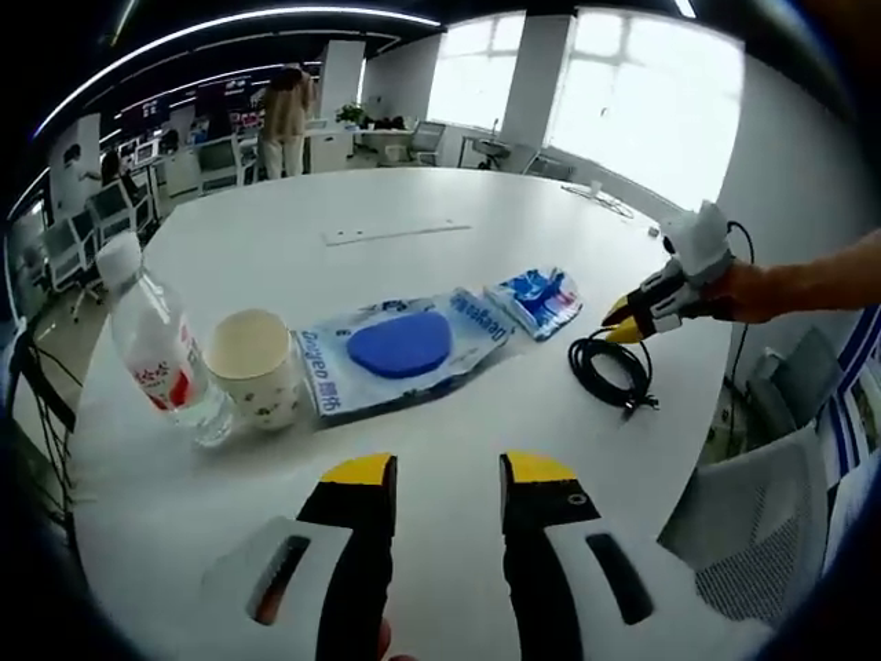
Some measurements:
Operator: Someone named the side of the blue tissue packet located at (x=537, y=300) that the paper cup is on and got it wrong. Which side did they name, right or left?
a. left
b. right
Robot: b
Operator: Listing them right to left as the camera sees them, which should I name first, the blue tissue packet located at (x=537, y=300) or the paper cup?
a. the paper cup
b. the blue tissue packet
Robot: b
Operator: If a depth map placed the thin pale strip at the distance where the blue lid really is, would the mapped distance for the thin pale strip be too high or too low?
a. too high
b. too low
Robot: b
